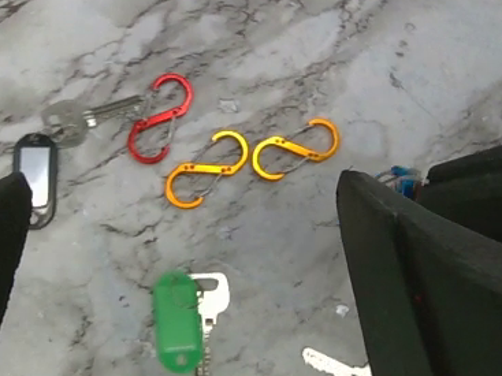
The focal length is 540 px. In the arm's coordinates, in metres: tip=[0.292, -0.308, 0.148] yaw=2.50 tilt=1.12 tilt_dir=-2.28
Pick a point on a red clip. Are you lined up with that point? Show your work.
Red clip: at (167, 116)
Where the gripper would land if lowered straight down: (162, 216)
Gap right in the image: about 0.002 m
Gap up in the image: about 0.052 m
Image right, in the arm's axes = (cos(yaw), sin(yaw)) = (cos(2.50), sin(2.50)) = (-0.801, 0.598)
Image up, in the arm's axes = (-sin(yaw), cos(yaw)) = (-0.598, -0.801)
Move = gap right * image right + gap up * image up = 0.002 * (-0.801, 0.598) + 0.052 * (-0.598, -0.801) = (-0.033, -0.040) m
Target = tip + move = (0.292, -0.308) + (-0.033, -0.040) = (0.259, -0.348) m
Length of the move = sqrt((-0.033)^2 + (-0.040)^2) = 0.052 m
Lined up (within 0.02 m)? 0.052 >= 0.02, so no
